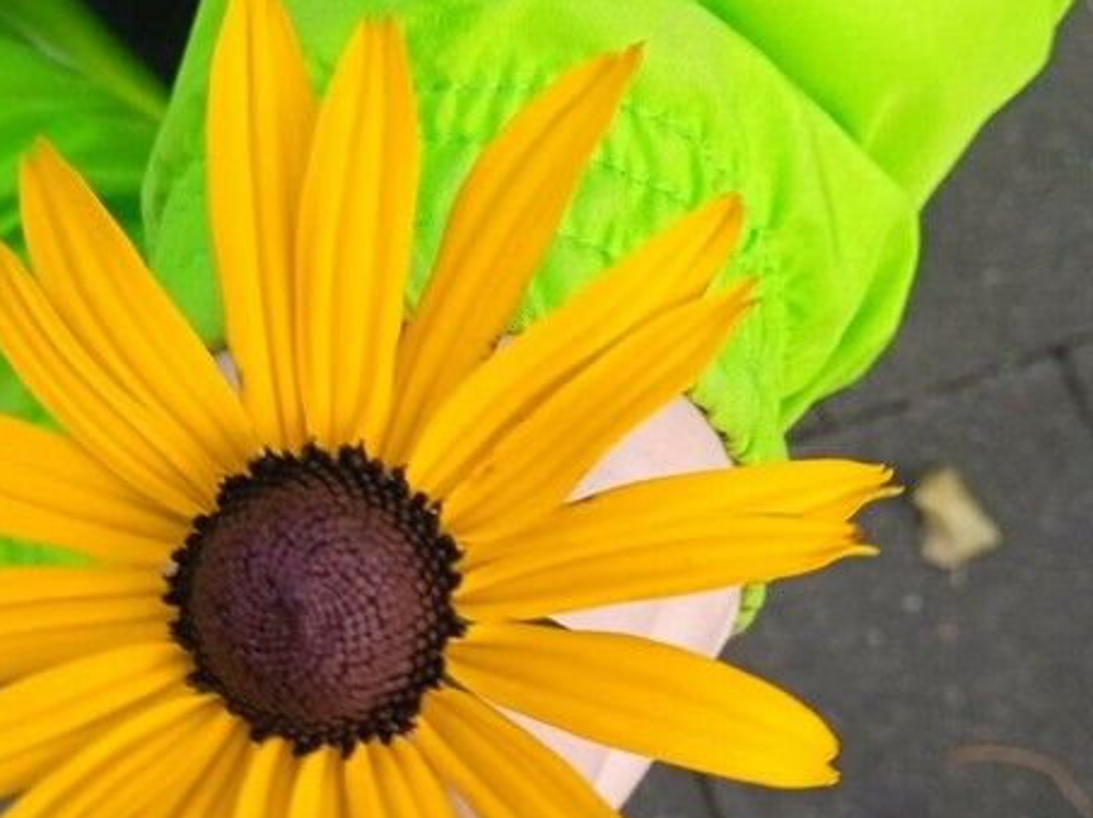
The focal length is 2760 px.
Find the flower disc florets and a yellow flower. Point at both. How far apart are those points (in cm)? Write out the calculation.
Flower disc florets: pixel (317, 597), depth: about 19.7 cm
Yellow flower: pixel (317, 589), depth: about 19.7 cm
Offset in the image plane: about 0.1 cm
Depth offset = 19.7 - 19.7 = 0.0 cm
Straight-line distance = sqrt(offset in the image plane^2 + depth offset^2) = sqrt(0.1^2 + 0.0^2) = 0.1 cm
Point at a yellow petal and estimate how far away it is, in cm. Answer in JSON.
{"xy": [256, 199], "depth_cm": 19.7}
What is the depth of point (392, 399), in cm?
19.7
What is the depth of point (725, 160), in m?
0.23
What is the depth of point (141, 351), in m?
0.20
